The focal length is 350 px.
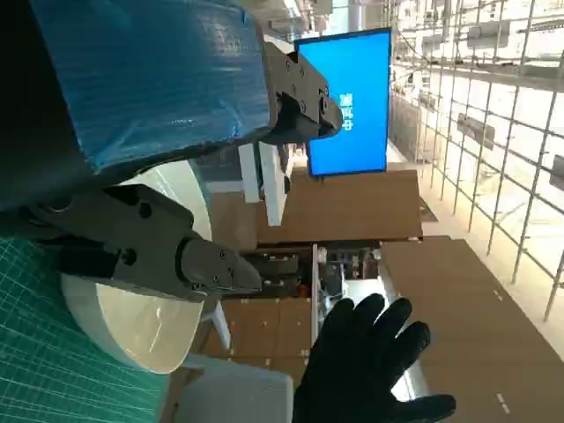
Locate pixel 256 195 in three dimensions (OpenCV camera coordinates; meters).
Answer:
(-0.101, -0.078, 1.467)

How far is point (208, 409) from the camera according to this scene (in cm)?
103.0

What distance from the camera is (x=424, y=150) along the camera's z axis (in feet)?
16.318

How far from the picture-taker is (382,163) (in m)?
1.487

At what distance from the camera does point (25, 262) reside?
0.246 m

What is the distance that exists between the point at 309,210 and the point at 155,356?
10.874 feet

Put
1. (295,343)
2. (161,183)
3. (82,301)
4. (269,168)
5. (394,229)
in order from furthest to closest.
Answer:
(394,229), (295,343), (269,168), (161,183), (82,301)

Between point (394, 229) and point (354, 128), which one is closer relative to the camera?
point (354, 128)

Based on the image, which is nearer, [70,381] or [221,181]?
[70,381]

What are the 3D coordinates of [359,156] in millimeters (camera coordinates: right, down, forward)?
(339, -245, 1479)

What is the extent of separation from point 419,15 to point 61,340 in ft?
17.801

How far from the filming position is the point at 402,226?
139.65 inches

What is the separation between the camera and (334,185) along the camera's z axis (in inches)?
143.30

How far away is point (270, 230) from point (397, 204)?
1358 millimetres

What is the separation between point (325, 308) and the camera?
323.1cm

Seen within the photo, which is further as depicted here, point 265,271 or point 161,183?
point 265,271

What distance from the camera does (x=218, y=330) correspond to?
1.042 meters

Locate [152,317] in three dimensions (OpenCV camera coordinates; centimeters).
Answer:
(-15.3, 12.5, 41.2)

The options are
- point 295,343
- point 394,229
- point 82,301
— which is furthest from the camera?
point 394,229

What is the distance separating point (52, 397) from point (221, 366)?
86.6 centimetres

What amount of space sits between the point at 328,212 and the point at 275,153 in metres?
2.270

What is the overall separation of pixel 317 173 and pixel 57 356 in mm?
1321

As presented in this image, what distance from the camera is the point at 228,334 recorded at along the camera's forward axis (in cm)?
108.9
